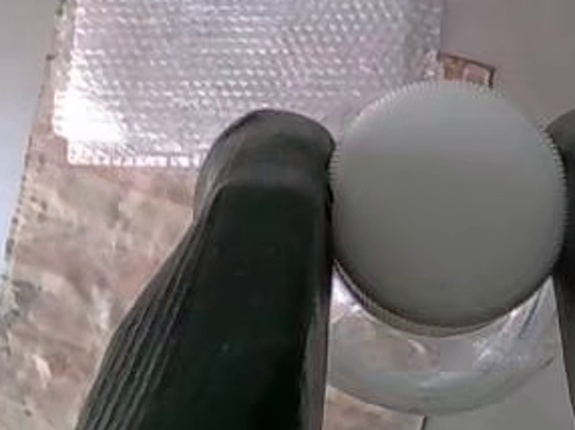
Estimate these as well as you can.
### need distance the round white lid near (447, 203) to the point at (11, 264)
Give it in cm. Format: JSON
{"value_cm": 76}

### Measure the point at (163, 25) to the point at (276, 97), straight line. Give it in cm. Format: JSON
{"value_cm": 12}

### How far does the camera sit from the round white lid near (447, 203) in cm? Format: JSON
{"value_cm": 8}

